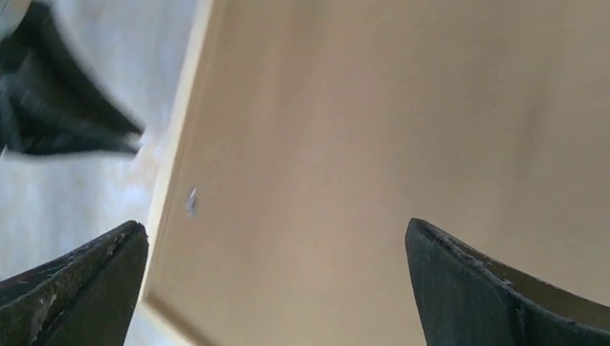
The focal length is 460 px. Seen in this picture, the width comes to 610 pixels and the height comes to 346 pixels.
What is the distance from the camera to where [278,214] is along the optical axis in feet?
1.049

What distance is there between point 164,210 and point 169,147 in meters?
0.051

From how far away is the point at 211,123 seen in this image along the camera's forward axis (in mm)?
345

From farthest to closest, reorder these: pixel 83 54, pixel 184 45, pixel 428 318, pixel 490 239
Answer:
pixel 83 54
pixel 184 45
pixel 490 239
pixel 428 318

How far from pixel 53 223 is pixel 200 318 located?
0.232 m

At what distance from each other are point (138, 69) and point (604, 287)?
36.2 cm

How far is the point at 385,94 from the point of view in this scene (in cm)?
27.6

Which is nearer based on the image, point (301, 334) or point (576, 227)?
point (576, 227)

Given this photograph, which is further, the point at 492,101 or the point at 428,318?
the point at 492,101

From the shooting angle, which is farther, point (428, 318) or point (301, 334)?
point (301, 334)

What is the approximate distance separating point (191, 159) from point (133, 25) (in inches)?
5.33

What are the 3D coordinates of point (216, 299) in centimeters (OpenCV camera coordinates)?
(-6.9, 9.8, 35.3)

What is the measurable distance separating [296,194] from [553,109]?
16.1 centimetres

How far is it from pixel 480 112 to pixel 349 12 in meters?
0.101

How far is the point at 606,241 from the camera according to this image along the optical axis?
0.226m

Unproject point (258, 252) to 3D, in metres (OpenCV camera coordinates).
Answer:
(-0.034, 0.057, 0.330)

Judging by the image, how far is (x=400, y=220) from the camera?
0.277 meters

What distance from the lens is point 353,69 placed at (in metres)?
0.285

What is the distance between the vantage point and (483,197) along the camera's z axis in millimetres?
253

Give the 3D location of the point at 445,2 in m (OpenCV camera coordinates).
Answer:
(0.077, -0.094, 0.253)

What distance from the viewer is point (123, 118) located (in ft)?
1.082

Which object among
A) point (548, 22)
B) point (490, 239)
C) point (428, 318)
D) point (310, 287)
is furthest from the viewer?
point (310, 287)

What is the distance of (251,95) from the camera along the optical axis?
326 millimetres
